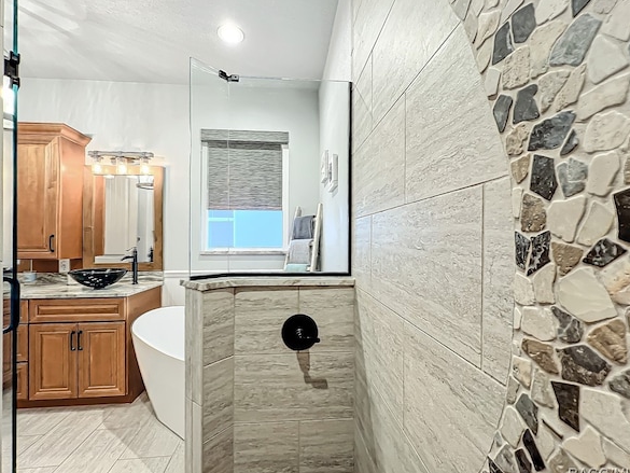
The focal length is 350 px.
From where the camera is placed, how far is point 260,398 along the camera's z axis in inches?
63.1

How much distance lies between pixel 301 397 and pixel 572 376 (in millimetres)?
1433

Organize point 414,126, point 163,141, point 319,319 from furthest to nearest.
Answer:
point 163,141 > point 319,319 > point 414,126

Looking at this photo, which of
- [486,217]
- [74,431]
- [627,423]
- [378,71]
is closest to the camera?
[627,423]

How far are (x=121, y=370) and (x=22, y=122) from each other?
2333 mm

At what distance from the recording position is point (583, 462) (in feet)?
1.17

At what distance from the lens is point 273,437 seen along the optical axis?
5.29 ft

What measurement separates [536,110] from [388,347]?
0.87 meters

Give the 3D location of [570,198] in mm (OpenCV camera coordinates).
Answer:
(265, -39, 370)

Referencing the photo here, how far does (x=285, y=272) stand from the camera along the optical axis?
1.77m

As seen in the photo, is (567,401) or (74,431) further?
(74,431)

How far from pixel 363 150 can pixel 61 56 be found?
2.95m

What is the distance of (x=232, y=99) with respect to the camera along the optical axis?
191 cm

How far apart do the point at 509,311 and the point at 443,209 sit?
0.27 meters

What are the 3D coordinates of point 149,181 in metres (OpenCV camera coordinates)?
(-1.62, -0.54, 3.45)

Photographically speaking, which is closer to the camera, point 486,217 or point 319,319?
point 486,217

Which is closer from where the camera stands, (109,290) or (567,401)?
(567,401)

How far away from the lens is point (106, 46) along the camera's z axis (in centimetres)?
279

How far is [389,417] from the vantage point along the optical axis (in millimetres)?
1120

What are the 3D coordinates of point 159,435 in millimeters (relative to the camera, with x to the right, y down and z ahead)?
(-1027, 1317, 2365)

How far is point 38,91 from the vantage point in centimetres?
332

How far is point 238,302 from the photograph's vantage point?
1600mm

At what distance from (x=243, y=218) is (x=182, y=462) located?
4.88 feet
